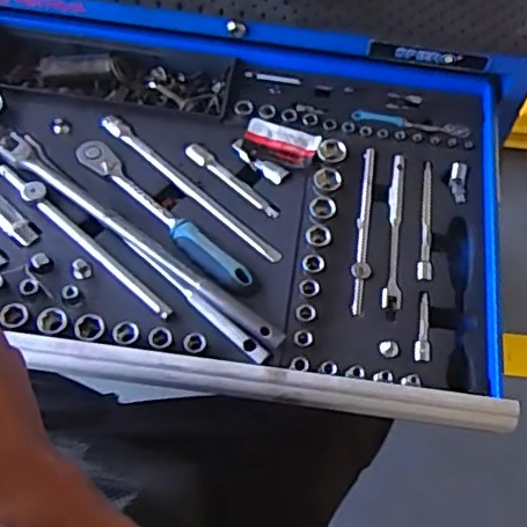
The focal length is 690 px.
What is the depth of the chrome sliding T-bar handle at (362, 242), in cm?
70.9
